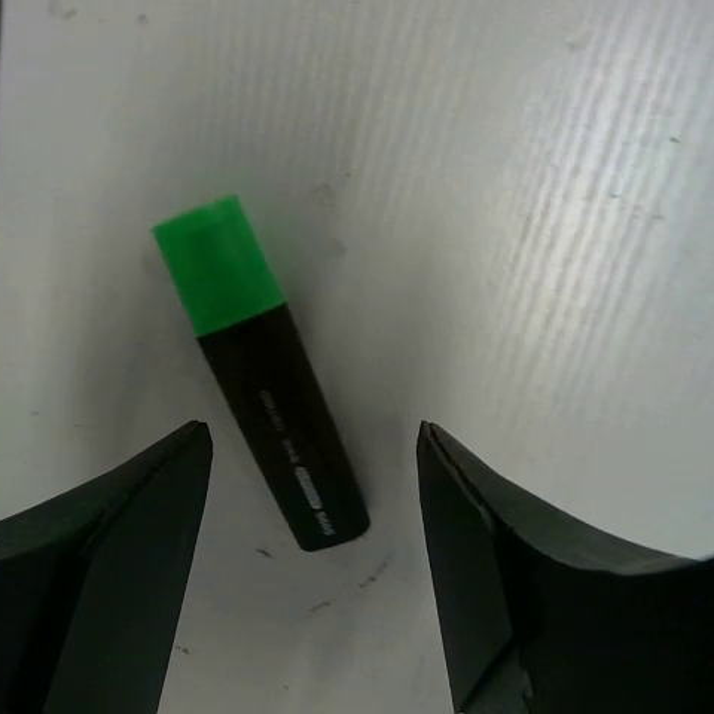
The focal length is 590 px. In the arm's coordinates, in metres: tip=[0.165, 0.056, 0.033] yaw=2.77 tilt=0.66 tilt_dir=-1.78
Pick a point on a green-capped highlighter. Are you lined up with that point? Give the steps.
Green-capped highlighter: pixel (235, 304)
Spot straight below the gripper: (320, 411)
Error right in the picture ≈ -0.022 m
Error up in the picture ≈ 0.030 m
Picture right, in the arm's axes = (cos(yaw), sin(yaw)) = (cos(2.77), sin(2.77)) = (-0.932, 0.363)
Picture up, in the arm's axes = (-sin(yaw), cos(yaw)) = (-0.363, -0.932)
Move = error right * picture right + error up * picture up = -0.022 * (-0.932, 0.363) + 0.030 * (-0.363, -0.932) = (0.010, -0.036) m
New position = tip + move = (0.165, 0.056) + (0.010, -0.036) = (0.175, 0.020) m
Distance to move = sqrt(0.010^2 + (-0.036)^2) = 0.037 m
Lined up (within 0.02 m)? 0.037 >= 0.02, so no
